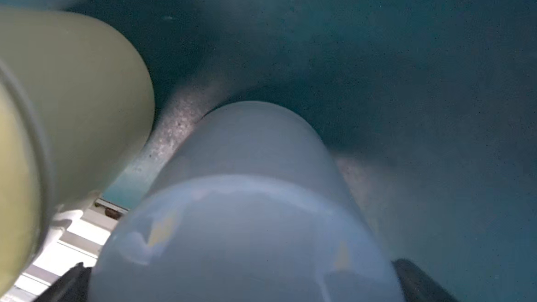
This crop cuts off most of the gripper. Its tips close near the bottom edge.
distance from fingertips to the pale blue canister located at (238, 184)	4.5 cm
